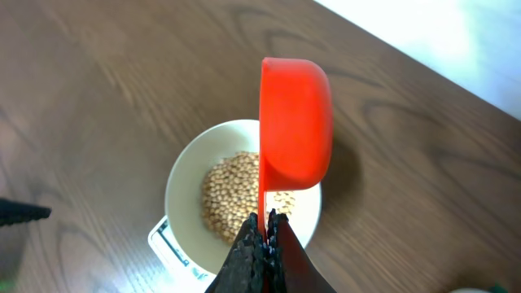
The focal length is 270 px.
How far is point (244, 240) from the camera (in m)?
0.082
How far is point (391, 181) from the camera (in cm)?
35.1
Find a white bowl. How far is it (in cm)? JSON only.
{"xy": [230, 137], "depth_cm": 32.6}
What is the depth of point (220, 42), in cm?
46.5
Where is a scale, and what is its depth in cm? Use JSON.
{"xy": [190, 277], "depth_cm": 34.8}
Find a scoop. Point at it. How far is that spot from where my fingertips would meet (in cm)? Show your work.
Where the fingertips would meet: at (257, 242), depth: about 9.5 cm
Scoop: at (295, 110), depth: about 9.5 cm
Forward = object depth - fingertip depth = 9.5 - 9.5 = 0.0 cm
Right of the fingertips: about 1.4 cm
Down from the fingertips: about -4.7 cm
Straight-line distance = sqrt(forward^2 + right^2 + down^2) = sqrt(0.0^2 + 1.4^2 + (-4.7)^2) = 4.9 cm
